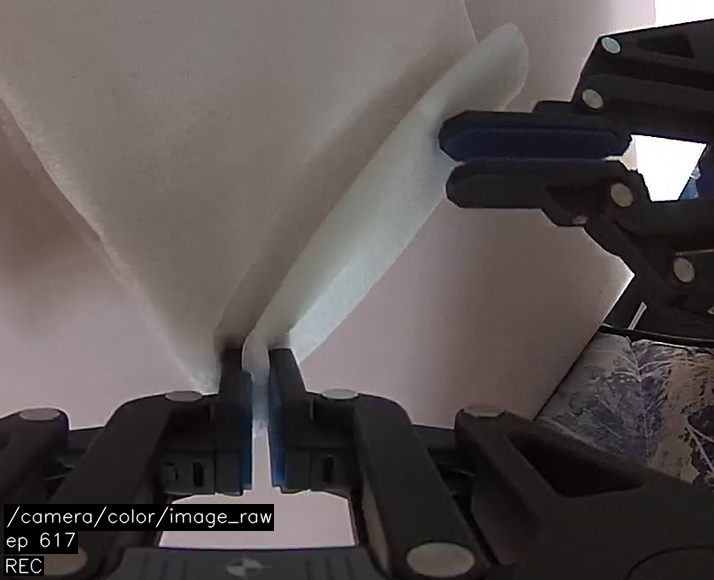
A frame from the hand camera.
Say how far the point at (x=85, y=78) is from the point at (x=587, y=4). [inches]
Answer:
11.1 in
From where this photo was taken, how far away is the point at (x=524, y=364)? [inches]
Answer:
11.9 in
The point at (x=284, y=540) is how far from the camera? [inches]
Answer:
7.6 in
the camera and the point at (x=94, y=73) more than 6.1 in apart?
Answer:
no
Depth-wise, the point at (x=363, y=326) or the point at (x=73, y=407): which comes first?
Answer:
the point at (x=73, y=407)
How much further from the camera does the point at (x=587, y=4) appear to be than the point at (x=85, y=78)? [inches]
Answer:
7.6 in
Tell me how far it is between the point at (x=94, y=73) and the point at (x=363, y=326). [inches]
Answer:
4.4 in
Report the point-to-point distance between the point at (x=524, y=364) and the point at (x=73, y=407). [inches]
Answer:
8.6 in
